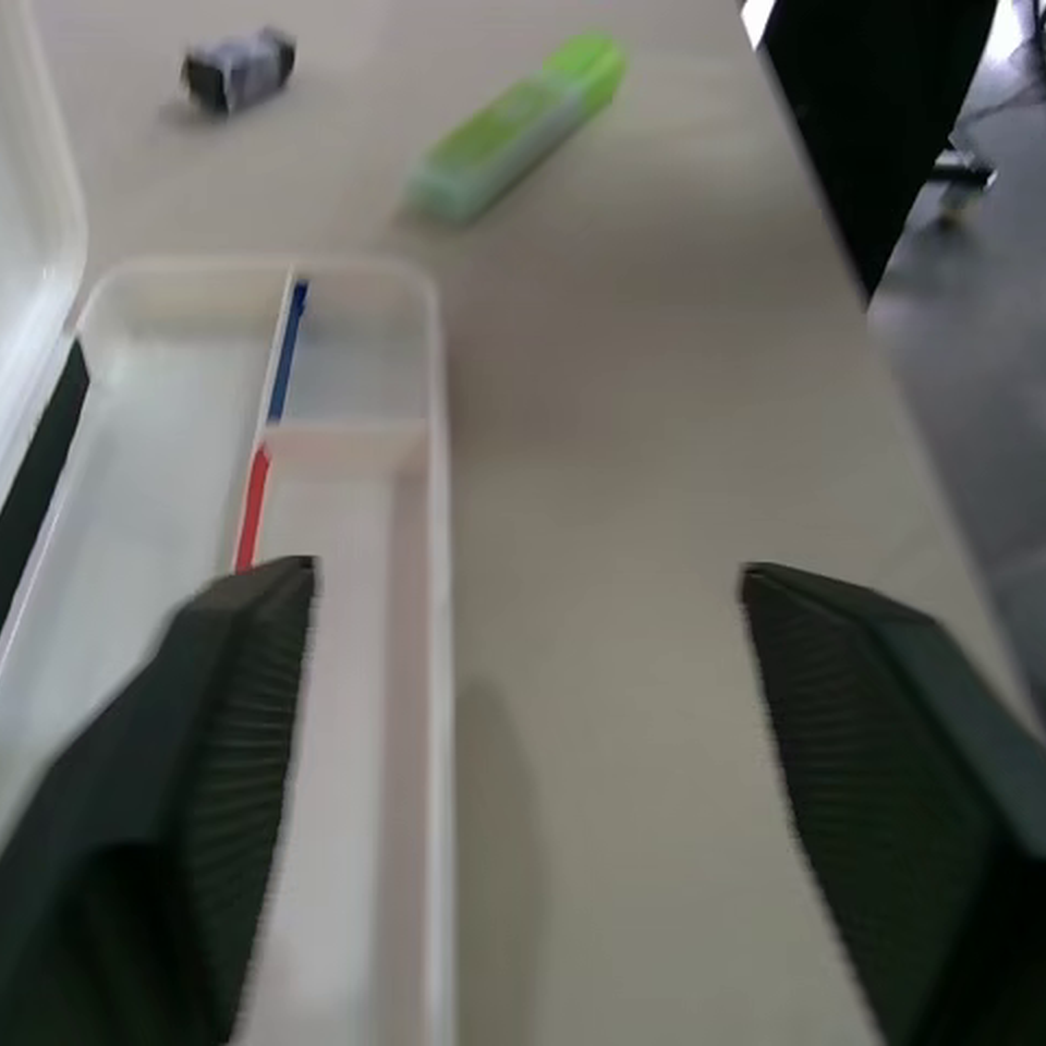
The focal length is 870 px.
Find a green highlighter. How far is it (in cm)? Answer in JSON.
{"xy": [515, 127], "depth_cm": 28.6}
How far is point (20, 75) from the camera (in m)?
0.174
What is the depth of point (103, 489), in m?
0.185
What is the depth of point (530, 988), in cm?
12.9
